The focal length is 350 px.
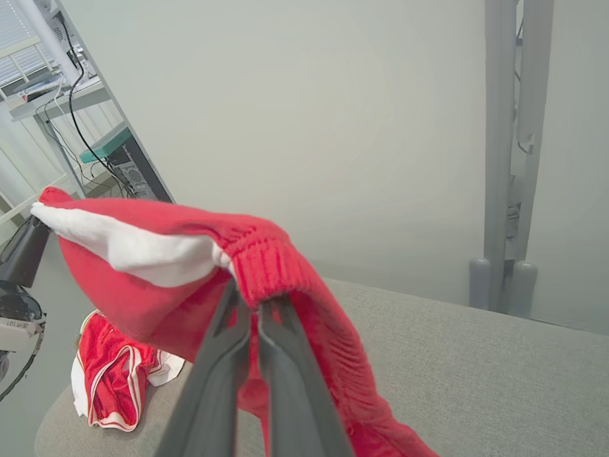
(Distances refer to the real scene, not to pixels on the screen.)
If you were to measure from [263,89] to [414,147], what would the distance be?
315 mm

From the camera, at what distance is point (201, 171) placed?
978 mm

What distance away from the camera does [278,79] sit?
0.69 m

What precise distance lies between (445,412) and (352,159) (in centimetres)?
48.2

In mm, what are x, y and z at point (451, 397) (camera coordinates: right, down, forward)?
(166, 192, 408)

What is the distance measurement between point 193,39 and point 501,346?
76.6 centimetres

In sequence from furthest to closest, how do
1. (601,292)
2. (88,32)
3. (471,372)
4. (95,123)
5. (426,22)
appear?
(95,123), (88,32), (601,292), (426,22), (471,372)

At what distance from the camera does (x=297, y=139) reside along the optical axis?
760mm

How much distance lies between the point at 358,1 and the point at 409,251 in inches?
19.36

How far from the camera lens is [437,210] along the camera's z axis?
71.4 centimetres

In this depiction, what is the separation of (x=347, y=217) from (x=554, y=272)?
394mm

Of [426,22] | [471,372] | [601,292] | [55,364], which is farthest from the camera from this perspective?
[55,364]

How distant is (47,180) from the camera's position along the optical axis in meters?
1.89

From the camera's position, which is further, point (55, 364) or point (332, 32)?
point (55, 364)

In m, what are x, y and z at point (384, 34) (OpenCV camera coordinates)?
(0.118, -0.292, 0.564)

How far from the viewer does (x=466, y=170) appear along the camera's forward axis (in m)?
0.64

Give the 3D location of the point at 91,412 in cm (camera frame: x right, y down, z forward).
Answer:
(-31.2, 27.3, 45.4)

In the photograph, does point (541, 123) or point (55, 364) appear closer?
point (541, 123)

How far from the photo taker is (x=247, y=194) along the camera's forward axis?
952 mm

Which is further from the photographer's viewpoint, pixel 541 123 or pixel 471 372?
pixel 541 123

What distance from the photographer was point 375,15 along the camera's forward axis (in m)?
0.55

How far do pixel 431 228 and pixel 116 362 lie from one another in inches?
25.01

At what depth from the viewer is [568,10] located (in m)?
0.46
